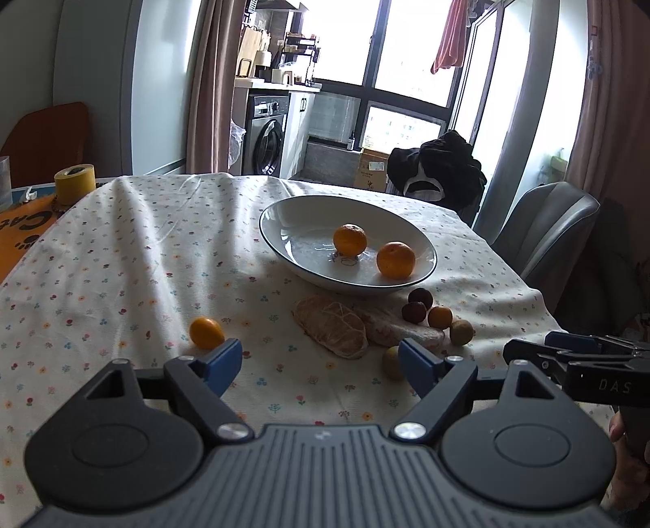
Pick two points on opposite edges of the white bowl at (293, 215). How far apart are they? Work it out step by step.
Real span ≈ 19.6 cm
Edge pixels: (259, 226), (436, 266)
Apparent span = sqrt((436 - 259)^2 + (266 - 226)^2) = 181 px
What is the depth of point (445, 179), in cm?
116.0
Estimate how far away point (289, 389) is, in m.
0.204
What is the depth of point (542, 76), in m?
0.821
